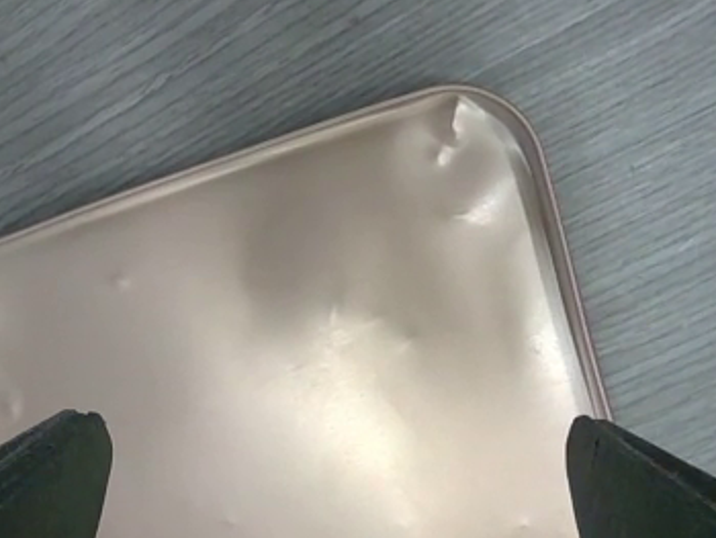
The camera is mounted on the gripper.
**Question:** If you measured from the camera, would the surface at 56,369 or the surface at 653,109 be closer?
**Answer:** surface at 653,109

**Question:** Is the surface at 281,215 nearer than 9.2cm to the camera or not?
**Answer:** No

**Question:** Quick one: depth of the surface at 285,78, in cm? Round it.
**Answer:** 20

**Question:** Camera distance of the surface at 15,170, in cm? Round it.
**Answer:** 22

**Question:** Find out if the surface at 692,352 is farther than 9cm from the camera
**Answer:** Yes

